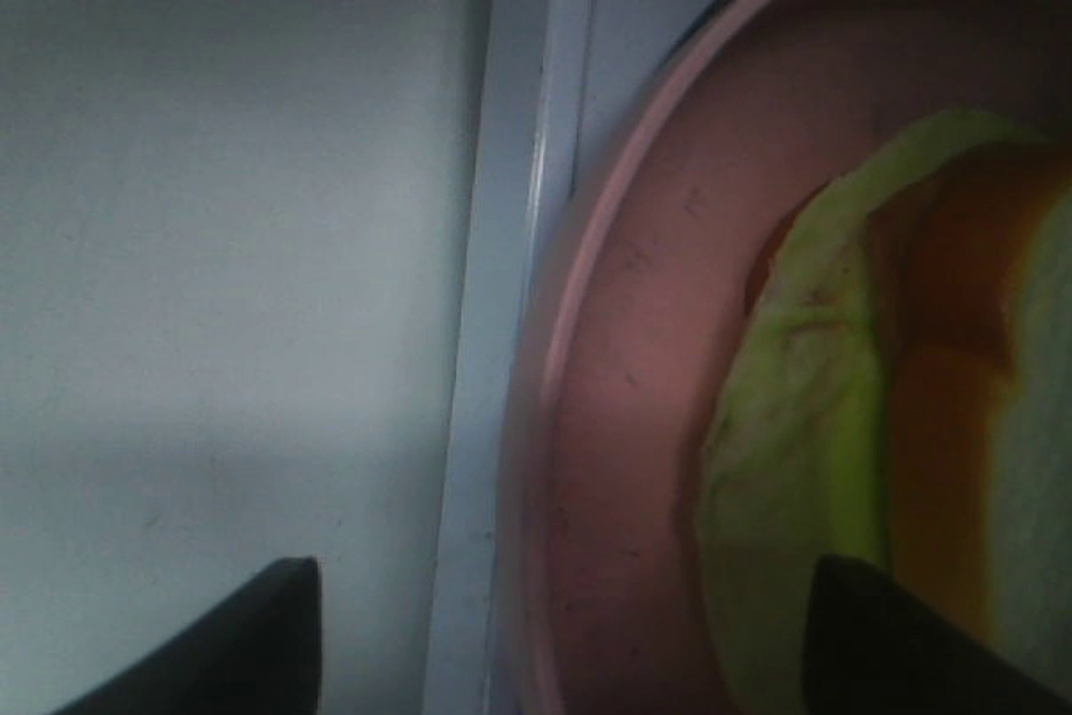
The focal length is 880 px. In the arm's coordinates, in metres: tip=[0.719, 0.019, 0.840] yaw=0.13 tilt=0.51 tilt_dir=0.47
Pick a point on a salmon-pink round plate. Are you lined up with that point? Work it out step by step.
Salmon-pink round plate: pixel (787, 89)
Where the gripper would land: (370, 456)
Offset right in the picture ≈ 0.055 m
Offset up in the picture ≈ 0.075 m
Picture right, in the arm's axes = (cos(yaw), sin(yaw)) = (cos(0.13), sin(0.13)) = (0.992, 0.130)
Picture up, in the arm's axes = (-sin(yaw), cos(yaw)) = (-0.130, 0.992)
Move = offset right * picture right + offset up * picture up = 0.055 * (0.992, 0.130) + 0.075 * (-0.130, 0.992) = (0.045, 0.082) m
Target = tip + move = (0.719, 0.019) + (0.045, 0.082) = (0.764, 0.101) m
Length of the move = sqrt(0.045^2 + 0.082^2) = 0.094 m
Lined up (within 0.02 m)? 0.094 >= 0.02, so no
